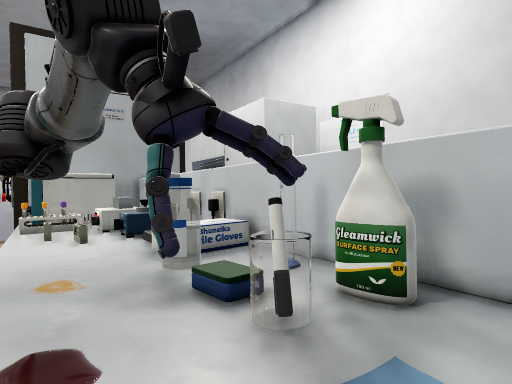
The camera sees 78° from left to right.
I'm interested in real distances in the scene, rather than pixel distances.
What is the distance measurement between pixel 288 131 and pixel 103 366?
3.149 metres

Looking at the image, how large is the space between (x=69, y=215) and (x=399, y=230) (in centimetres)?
125.1

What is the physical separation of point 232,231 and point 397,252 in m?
0.472

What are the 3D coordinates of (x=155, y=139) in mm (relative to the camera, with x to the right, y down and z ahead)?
(-63, -33, 200)

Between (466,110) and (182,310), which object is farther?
(466,110)

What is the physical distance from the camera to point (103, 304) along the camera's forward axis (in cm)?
41.4

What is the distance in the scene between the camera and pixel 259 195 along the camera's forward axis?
830 mm

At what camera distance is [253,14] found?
426.9 centimetres

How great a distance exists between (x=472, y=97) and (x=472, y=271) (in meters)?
2.764

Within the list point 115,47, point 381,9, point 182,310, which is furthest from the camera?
point 381,9

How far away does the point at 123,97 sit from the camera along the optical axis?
1.816 meters

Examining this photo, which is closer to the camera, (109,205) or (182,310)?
(182,310)

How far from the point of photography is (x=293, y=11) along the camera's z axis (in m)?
4.213

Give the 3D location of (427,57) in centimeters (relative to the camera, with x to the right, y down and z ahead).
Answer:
(155.6, -122.0, 288.1)

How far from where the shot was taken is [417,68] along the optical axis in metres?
2.959

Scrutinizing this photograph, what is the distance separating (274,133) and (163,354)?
300.1 centimetres

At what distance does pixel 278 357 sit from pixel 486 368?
0.166 m

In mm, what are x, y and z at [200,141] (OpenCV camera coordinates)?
(-768, -699, 4394)

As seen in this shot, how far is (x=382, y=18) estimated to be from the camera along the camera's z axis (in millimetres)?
3250

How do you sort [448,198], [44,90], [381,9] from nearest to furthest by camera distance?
1. [44,90]
2. [448,198]
3. [381,9]

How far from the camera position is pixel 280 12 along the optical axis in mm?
4232

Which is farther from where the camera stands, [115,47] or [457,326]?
[457,326]

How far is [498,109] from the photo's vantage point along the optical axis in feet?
8.009
